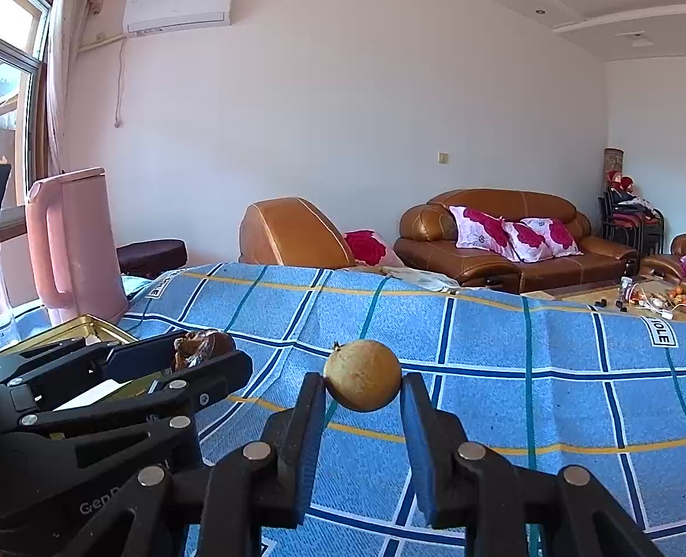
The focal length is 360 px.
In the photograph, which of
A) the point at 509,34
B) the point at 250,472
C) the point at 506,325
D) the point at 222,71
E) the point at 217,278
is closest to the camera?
the point at 250,472

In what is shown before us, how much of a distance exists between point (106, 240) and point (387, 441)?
457mm

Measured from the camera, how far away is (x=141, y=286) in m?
0.568

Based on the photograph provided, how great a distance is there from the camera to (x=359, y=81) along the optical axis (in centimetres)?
240.9

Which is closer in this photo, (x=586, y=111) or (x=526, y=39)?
(x=526, y=39)

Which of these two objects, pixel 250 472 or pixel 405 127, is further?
pixel 405 127

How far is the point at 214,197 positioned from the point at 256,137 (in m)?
0.521

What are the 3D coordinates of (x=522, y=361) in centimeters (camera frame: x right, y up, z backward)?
(15.6, -7.2, -27.3)

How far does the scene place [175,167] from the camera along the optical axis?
222.0 cm

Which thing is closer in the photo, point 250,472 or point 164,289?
point 250,472

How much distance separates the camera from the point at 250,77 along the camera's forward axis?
2.187 m

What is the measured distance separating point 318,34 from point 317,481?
282.8 centimetres

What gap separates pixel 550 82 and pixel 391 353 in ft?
13.328

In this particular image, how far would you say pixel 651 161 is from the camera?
2697mm

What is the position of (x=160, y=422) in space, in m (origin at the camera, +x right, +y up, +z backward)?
(-0.058, -0.044, -0.094)

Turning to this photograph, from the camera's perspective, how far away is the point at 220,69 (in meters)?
2.103

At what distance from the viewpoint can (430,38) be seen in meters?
2.434

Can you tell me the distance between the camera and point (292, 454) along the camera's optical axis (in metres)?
0.075

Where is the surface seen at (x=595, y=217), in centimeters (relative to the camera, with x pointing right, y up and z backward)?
(296.1, 75.8, -334.7)

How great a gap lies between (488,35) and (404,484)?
362.5cm

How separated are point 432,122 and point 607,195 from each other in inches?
85.42

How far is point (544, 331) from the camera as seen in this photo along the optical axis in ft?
0.936

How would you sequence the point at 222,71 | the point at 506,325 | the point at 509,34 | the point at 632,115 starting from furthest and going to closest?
the point at 632,115
the point at 509,34
the point at 222,71
the point at 506,325
